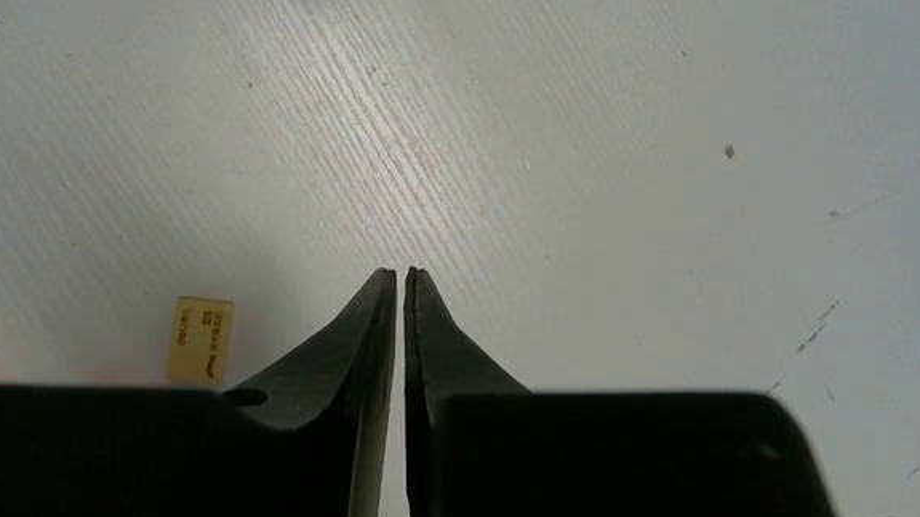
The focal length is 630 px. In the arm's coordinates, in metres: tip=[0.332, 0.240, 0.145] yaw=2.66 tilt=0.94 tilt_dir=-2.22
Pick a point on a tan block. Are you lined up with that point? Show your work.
Tan block: at (204, 338)
Where the gripper would land if it went straight down: (345, 262)
Error right in the image: about -0.058 m
Error up in the image: about -0.030 m
Image right, in the arm's axes = (cos(yaw), sin(yaw)) = (cos(2.66), sin(2.66)) = (-0.886, 0.463)
Image up, in the arm's axes = (-sin(yaw), cos(yaw)) = (-0.463, -0.886)
Move = error right * image right + error up * image up = -0.058 * (-0.886, 0.463) + (-0.030) * (-0.463, -0.886) = (0.065, 0.000) m
Goal = tip + move = (0.332, 0.240) + (0.065, 0.000) = (0.397, 0.240) m
Distance to move = sqrt(0.065^2 + 0.000^2) = 0.065 m
Lined up (within 0.02 m)? 0.065 >= 0.02, so no
